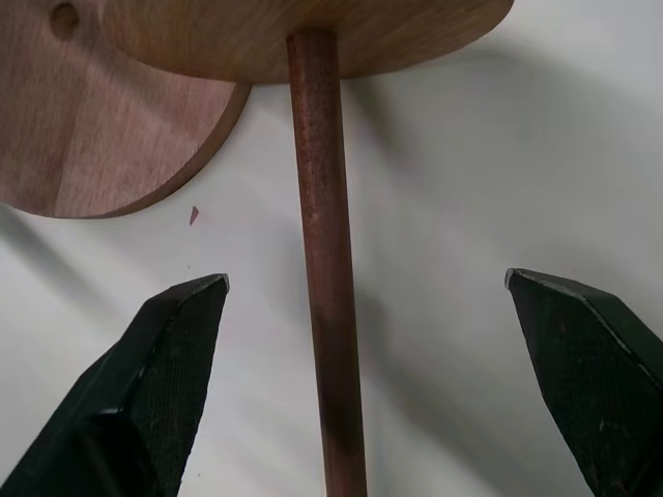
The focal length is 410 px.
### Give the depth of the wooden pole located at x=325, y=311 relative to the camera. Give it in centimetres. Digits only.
9.9

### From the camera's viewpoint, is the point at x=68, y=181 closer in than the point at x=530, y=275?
No.

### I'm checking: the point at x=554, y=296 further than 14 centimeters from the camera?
No.

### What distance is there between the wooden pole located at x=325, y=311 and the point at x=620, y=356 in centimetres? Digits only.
5.8

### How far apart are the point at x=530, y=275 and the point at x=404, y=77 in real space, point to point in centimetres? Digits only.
8.0

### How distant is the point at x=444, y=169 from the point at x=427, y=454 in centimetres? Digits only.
9.6

